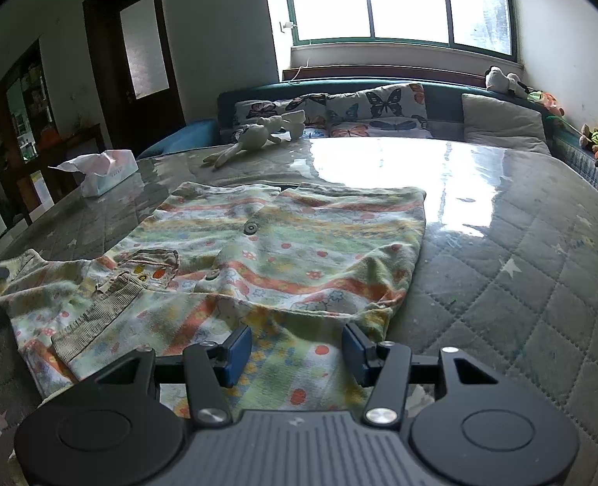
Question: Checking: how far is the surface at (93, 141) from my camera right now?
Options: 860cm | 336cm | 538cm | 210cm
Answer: 210cm

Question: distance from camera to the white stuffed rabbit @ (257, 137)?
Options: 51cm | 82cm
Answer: 51cm

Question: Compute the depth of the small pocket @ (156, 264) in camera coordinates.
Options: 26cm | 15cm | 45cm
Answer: 26cm

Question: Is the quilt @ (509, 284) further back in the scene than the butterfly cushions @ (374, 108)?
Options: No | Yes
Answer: No

